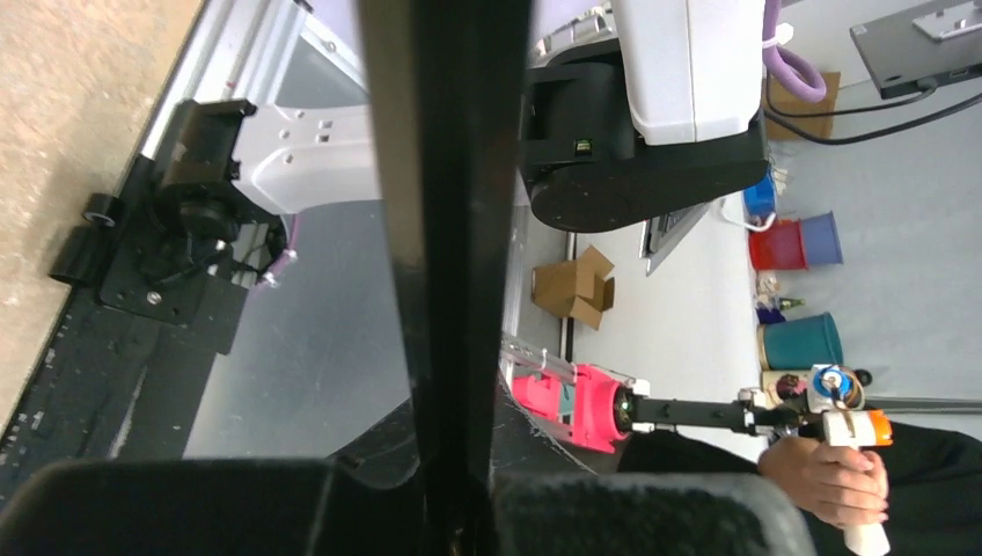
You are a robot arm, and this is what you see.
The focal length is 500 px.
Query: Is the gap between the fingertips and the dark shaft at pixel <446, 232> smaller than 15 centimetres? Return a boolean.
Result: true
